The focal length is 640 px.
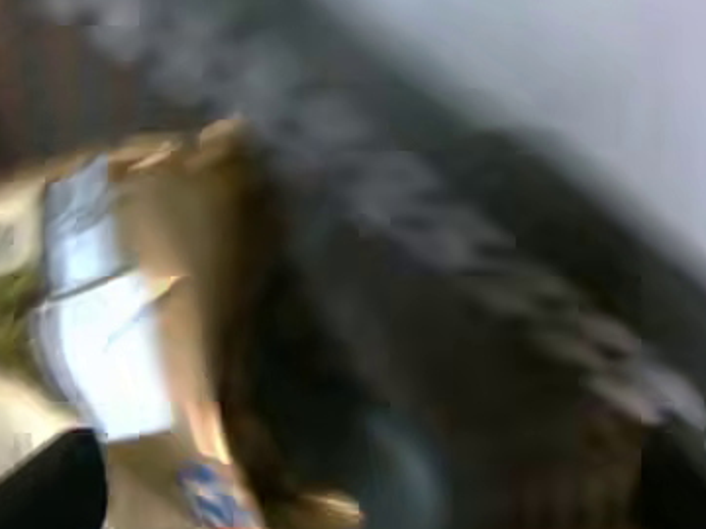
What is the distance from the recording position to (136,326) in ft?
0.834

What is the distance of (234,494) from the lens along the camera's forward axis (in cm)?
23.9

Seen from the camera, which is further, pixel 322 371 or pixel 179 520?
pixel 322 371

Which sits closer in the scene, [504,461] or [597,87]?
[597,87]

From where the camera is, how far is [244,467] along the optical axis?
26.8 centimetres

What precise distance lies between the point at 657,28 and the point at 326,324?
242mm

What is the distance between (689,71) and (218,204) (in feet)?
0.793

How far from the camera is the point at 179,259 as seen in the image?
264mm

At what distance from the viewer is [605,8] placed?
30.9 cm

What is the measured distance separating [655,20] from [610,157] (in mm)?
72

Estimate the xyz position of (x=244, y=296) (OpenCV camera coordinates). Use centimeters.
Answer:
(-5.1, 1.5, 30.5)

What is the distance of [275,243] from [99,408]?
12.9 centimetres

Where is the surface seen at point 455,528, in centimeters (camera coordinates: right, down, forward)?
(6.5, 16.5, 39.9)

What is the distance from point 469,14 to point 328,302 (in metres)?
0.179

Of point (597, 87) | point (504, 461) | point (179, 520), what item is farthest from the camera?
point (504, 461)

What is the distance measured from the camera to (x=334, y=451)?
40.2cm

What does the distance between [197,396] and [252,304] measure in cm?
8.0

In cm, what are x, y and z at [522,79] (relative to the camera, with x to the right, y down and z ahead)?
(9.0, -9.8, 33.0)

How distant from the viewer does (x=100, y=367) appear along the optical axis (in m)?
0.256

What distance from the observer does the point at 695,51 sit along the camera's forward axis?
0.305 meters

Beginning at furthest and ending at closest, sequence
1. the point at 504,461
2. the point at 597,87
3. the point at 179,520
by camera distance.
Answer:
the point at 504,461 → the point at 597,87 → the point at 179,520

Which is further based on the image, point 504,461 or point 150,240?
point 504,461

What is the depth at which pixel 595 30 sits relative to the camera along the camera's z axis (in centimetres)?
31.4
